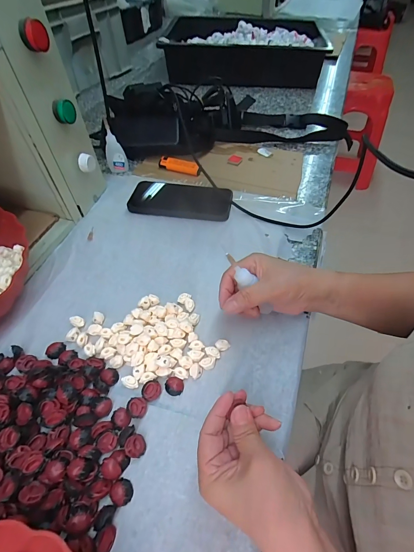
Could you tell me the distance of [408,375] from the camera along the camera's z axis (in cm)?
21.9

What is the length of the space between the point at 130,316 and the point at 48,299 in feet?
0.370

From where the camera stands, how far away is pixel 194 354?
0.318m

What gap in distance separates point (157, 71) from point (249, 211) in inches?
30.01

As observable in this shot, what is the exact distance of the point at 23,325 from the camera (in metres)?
0.365

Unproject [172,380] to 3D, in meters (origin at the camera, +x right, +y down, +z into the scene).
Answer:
(-0.035, 0.111, 0.303)

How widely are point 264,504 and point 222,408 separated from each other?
0.074 m

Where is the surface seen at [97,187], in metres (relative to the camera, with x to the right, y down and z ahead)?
(-0.189, -0.151, 0.544)

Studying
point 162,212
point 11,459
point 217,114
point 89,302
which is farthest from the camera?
point 217,114

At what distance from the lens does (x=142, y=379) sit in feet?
1.002

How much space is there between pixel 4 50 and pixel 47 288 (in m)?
0.257

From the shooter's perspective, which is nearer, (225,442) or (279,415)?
(225,442)

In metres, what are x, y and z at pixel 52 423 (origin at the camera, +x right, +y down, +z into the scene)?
(-0.141, 0.136, 0.271)

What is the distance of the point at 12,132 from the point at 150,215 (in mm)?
190

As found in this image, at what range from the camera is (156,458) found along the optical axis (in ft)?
0.861

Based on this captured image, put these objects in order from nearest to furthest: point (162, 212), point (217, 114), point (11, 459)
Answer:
point (11, 459) < point (162, 212) < point (217, 114)

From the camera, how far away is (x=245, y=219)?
47.3 cm

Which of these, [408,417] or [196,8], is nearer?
[408,417]

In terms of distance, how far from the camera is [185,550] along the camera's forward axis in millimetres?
217

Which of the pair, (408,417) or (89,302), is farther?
(89,302)

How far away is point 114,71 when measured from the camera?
91.5cm

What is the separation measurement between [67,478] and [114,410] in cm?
6.6

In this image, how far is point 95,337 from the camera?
346 millimetres
